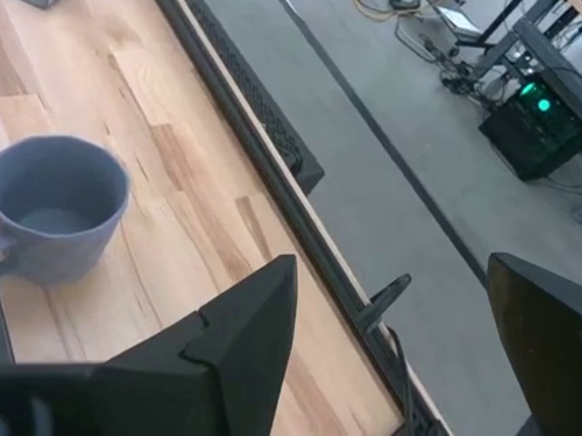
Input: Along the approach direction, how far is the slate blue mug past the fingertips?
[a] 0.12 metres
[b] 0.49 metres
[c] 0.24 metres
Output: [c] 0.24 metres
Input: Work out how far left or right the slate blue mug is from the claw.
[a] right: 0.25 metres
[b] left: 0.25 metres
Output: [b] left: 0.25 metres
